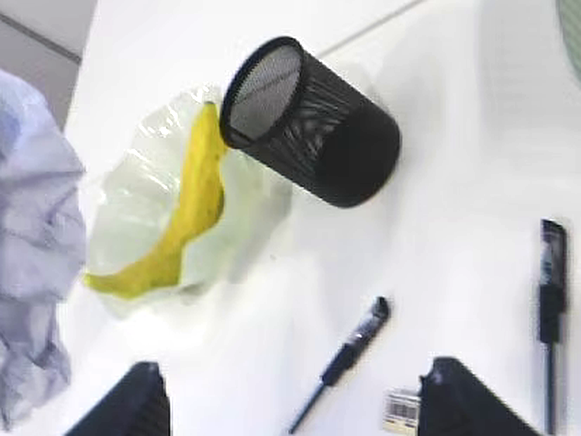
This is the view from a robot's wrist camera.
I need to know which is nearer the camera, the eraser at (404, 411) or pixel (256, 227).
eraser at (404, 411)
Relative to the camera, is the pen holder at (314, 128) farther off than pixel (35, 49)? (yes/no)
No.
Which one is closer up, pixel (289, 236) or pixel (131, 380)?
pixel (131, 380)
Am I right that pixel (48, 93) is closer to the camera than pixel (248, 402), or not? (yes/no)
No.
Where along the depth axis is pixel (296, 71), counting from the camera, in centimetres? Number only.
49.4
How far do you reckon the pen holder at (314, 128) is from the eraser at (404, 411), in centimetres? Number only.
18.5
